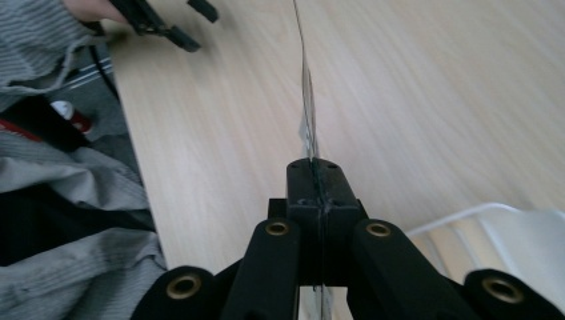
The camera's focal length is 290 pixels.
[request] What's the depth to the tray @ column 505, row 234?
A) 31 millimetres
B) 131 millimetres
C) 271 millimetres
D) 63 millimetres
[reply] C
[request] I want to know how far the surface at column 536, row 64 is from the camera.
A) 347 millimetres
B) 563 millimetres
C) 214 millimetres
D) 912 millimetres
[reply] A
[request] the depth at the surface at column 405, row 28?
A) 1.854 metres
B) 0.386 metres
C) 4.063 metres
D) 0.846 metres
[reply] B
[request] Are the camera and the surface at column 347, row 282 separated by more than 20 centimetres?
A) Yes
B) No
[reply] B
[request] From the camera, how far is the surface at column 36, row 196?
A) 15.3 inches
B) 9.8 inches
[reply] A
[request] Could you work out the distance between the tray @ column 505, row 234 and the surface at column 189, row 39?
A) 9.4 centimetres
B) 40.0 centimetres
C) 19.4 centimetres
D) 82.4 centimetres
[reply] B
